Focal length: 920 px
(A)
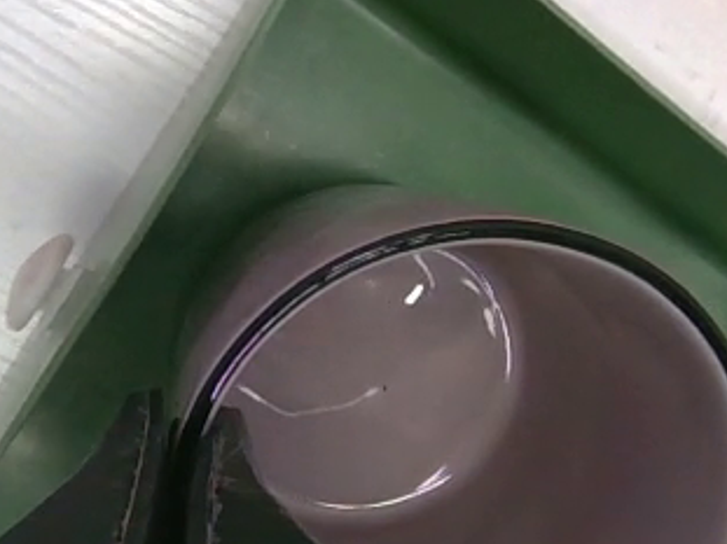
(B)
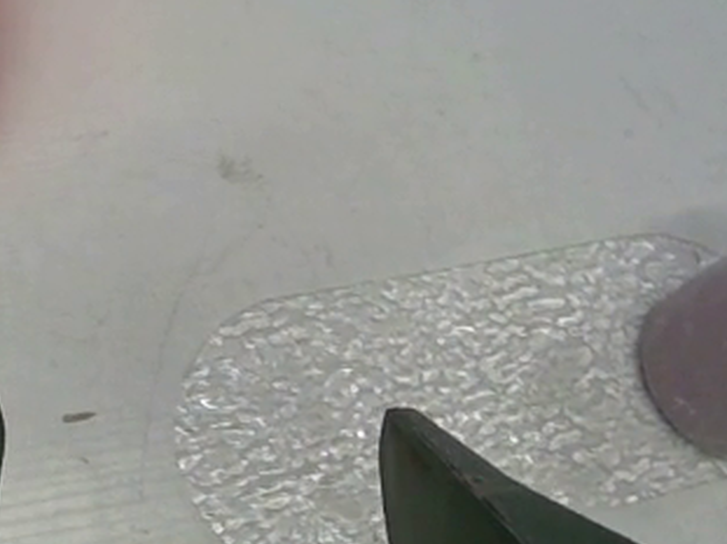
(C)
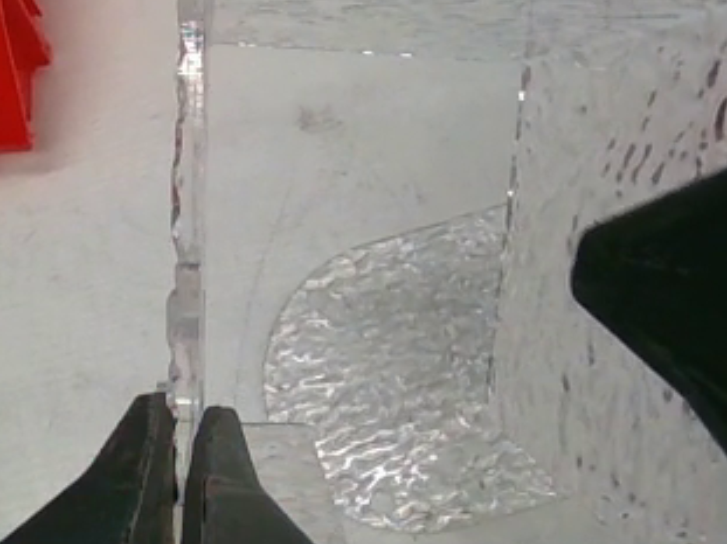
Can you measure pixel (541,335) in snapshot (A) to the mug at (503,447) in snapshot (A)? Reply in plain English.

Looks like 1.0 in.

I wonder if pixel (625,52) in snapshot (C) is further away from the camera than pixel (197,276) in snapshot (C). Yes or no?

Yes

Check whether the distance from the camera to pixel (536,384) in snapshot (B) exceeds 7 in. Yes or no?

Yes

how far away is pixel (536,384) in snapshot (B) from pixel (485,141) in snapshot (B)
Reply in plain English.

roughly 4.7 in

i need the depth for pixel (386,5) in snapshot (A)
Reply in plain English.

8.3 in, roughly.

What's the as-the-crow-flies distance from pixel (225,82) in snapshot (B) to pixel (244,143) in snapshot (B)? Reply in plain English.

approx 1.2 in

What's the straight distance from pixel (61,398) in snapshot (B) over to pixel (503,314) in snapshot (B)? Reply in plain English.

~7.8 in

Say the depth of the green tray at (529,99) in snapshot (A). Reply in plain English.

Depth: 8.5 in.

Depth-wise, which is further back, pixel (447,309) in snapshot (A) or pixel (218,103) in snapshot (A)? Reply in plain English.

Pixel (447,309) in snapshot (A), it's more distant.

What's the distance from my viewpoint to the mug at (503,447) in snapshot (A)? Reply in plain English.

7.7 in, roughly.

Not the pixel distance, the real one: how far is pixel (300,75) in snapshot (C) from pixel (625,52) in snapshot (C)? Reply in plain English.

It comes to 9.8 in.

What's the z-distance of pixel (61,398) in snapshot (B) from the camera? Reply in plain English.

Pixel (61,398) in snapshot (B) sits about 13.6 in away.

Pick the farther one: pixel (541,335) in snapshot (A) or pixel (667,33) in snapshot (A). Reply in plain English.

It would be pixel (667,33) in snapshot (A).

